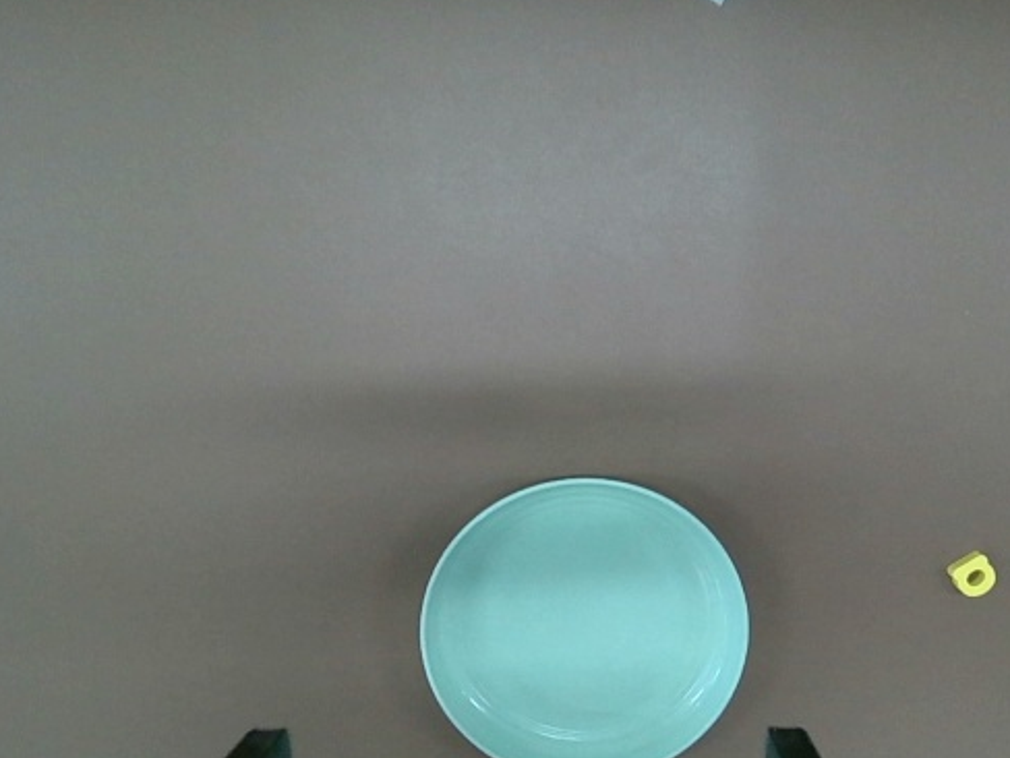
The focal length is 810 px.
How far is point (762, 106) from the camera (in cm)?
45.0
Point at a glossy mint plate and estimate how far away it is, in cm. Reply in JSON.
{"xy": [586, 628], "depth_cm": 50.5}
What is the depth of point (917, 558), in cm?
50.6
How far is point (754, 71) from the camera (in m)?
0.45
